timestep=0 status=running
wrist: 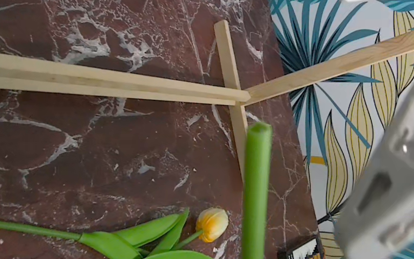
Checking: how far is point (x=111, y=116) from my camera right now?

about 40 cm

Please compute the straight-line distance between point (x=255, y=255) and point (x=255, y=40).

about 69 cm

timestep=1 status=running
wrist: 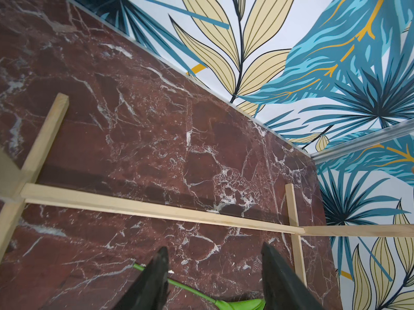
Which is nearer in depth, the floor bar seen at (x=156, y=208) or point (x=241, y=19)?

the floor bar seen at (x=156, y=208)

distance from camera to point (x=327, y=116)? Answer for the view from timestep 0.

about 79 cm

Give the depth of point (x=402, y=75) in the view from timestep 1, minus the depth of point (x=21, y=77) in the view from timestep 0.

15 cm

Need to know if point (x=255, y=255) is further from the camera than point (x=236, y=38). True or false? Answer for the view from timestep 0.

false

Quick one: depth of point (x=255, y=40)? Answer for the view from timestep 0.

about 72 cm

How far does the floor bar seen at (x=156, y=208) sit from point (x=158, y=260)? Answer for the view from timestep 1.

about 20 cm

